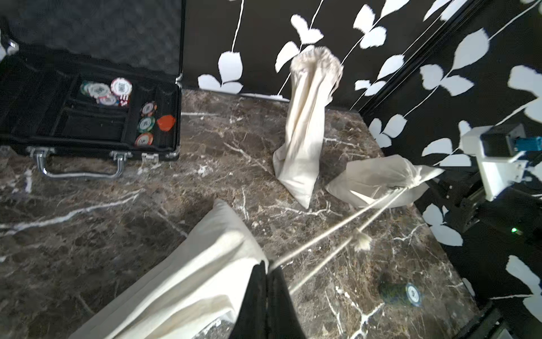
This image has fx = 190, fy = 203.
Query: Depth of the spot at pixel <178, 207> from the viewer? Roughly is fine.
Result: 37 cm.
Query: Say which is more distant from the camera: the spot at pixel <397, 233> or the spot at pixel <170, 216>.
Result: The spot at pixel <397, 233>.
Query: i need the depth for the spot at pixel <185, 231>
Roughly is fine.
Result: 35 cm.
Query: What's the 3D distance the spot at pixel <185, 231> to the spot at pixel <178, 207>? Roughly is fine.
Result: 5 cm.
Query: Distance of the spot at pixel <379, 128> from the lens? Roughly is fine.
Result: 87 cm.
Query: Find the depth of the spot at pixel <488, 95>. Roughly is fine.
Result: 57 cm.
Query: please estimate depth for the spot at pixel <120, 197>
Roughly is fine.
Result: 34 cm.
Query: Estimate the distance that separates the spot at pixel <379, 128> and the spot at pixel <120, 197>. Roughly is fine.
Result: 97 cm.
